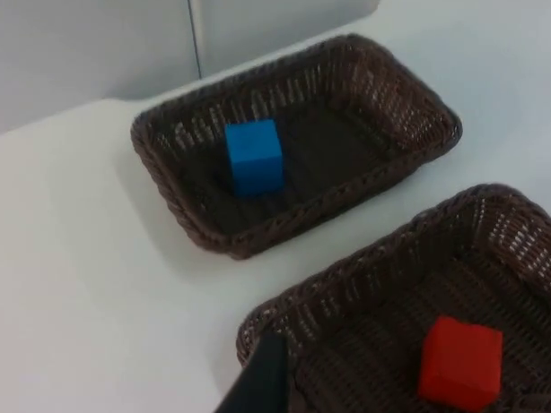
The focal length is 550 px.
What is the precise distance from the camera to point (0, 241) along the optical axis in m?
0.55

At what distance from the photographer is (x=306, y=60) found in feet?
1.99

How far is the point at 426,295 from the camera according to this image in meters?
0.50

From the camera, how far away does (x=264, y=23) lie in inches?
28.27

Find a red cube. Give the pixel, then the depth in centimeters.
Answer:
[459,362], 40.5 centimeters

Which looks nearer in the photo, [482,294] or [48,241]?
[482,294]

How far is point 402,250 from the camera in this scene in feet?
1.56

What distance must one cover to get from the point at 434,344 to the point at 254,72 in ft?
1.09

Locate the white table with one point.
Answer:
(90, 290)

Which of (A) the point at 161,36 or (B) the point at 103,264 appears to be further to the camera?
(A) the point at 161,36

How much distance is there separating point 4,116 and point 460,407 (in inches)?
21.42

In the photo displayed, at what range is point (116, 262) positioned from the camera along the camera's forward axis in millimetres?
530

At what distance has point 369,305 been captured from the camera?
48.6 cm

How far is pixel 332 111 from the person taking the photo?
63.4 centimetres

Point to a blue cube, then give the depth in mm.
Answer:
(253, 155), 518 mm

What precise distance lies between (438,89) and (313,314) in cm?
36.8

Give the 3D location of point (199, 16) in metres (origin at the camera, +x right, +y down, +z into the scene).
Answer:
(-0.089, -0.223, 0.658)

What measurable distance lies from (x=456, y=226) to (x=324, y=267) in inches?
4.99

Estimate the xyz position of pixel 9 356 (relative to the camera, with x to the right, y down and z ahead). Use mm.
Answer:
(-227, 128, 474)

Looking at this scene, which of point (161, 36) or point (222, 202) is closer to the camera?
point (222, 202)
